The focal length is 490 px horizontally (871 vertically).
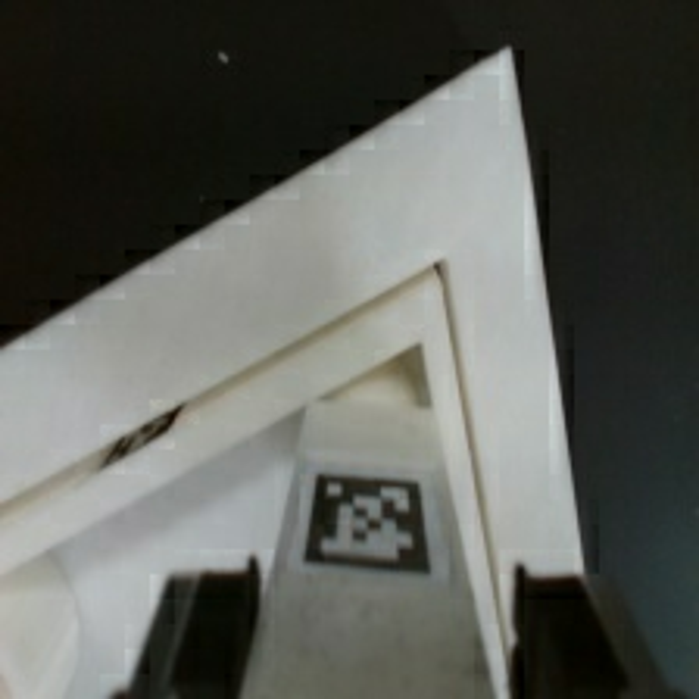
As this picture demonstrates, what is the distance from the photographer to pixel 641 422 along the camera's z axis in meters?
0.14

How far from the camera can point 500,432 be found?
0.12 meters

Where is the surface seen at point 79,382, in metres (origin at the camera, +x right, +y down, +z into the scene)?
(-0.065, 0.005, 0.116)

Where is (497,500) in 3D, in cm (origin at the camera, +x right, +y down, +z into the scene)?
(3.4, 2.1, 11.8)

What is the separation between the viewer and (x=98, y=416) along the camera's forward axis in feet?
0.39

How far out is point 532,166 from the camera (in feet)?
0.44

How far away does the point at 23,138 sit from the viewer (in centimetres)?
13.7

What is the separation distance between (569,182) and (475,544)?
0.06 meters

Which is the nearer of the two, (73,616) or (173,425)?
(173,425)

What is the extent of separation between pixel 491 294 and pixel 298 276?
1.72 inches

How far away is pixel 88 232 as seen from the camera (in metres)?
0.14

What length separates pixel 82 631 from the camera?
0.15 metres

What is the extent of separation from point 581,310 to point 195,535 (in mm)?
119

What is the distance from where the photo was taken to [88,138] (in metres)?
0.14

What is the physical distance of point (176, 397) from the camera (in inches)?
4.56

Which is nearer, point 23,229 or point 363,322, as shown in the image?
point 363,322

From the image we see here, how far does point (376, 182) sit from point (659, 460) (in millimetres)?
100

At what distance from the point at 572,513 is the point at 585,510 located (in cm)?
3.4

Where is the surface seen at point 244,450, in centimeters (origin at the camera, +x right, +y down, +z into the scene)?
(-3.2, 1.8, 14.5)

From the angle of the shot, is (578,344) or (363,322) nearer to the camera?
(363,322)

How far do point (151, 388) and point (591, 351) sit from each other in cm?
11.8
